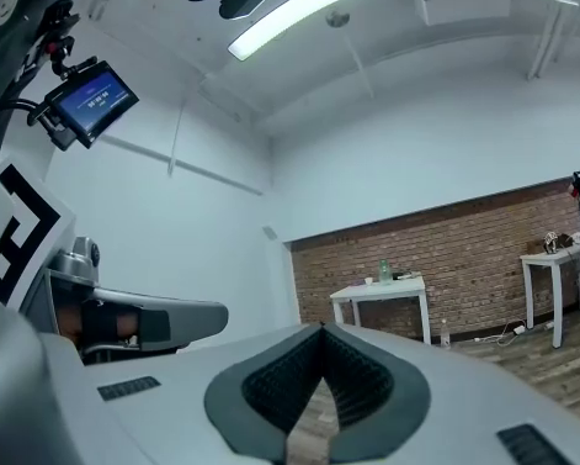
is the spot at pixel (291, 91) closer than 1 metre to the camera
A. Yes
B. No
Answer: B
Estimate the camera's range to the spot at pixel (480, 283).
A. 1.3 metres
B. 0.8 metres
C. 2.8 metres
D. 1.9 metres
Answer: A
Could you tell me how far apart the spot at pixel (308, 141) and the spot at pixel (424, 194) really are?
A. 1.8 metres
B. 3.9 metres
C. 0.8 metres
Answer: A
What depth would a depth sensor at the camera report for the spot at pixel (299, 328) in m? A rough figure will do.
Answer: 0.1 metres.
